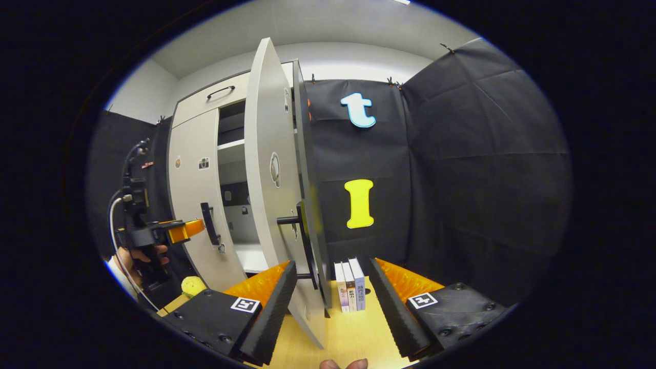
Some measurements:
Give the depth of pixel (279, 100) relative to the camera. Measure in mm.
Approximately 276 millimetres.
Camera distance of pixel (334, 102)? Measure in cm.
Approximately 88.5 centimetres.
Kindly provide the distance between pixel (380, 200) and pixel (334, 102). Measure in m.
Approximately 0.741 metres.
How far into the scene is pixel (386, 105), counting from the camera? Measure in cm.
Approximately 92.2 centimetres.
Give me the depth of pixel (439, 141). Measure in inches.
Approximately 27.0 inches.
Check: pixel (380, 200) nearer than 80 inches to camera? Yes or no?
Yes.
